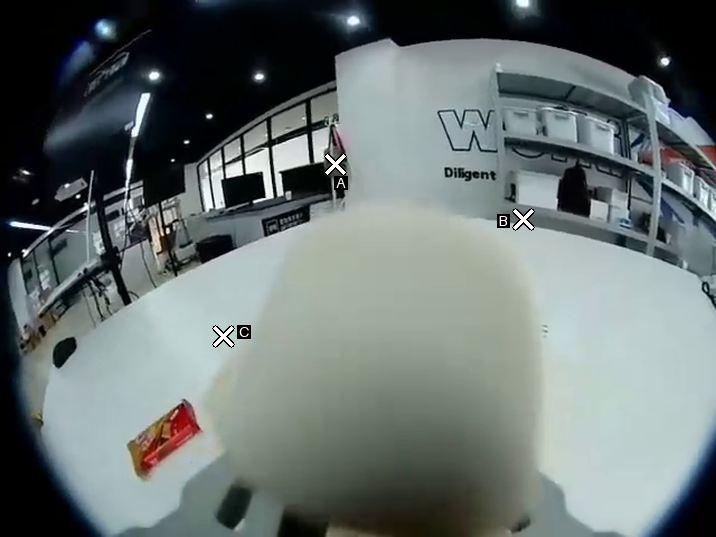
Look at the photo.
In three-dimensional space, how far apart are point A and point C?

2.29 meters.

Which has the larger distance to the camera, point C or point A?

Point A.

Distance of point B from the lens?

1.69 meters.

